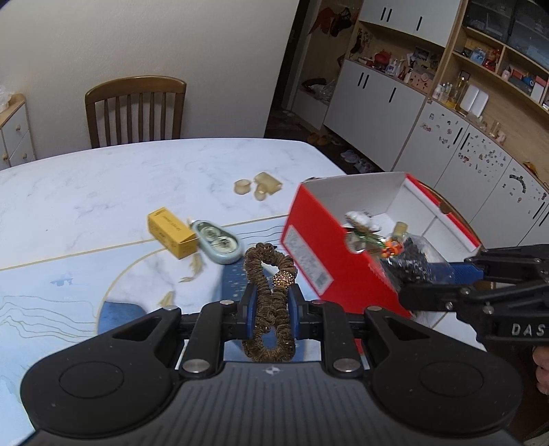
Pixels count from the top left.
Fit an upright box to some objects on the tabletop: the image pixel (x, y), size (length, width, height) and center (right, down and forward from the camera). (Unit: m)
yellow box: [175, 235], [0.078, 0.033, 0.033], [-0.141, 0.019, 0.332] m

